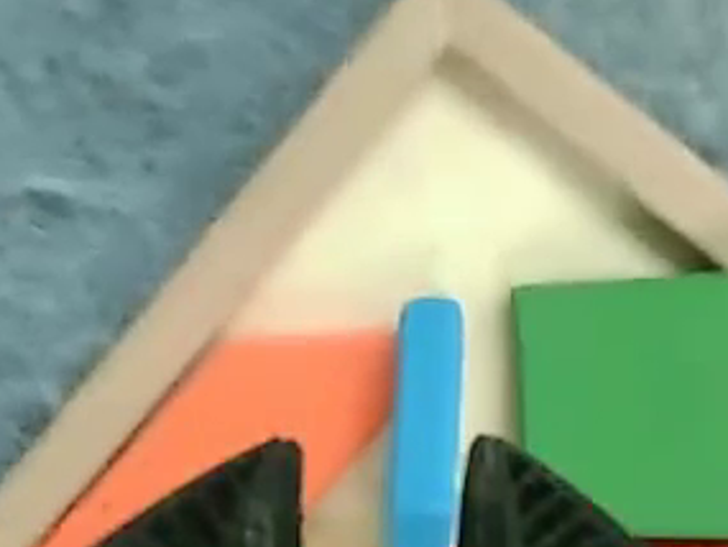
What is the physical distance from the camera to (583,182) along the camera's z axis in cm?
16.6

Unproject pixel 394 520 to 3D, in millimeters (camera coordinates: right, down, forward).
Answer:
(4, 30, 142)

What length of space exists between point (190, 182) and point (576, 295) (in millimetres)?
59

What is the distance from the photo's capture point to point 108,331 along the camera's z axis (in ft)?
0.570

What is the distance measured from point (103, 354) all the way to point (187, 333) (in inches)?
0.65

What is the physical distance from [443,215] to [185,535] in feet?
0.244

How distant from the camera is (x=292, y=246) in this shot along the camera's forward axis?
6.63 inches

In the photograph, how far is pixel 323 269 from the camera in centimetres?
16.9

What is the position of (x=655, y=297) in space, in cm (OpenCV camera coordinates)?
(4.0, 0.3, 15.7)

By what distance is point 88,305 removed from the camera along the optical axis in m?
0.174

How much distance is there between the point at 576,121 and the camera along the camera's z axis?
16.3 cm

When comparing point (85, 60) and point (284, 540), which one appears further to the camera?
point (85, 60)

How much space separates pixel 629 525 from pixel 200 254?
71mm

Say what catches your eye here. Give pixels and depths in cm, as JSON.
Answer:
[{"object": "tray", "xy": [200, 272], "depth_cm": 16.6}]

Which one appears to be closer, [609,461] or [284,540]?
[284,540]

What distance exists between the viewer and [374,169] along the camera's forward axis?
0.169 metres

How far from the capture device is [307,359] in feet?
0.543
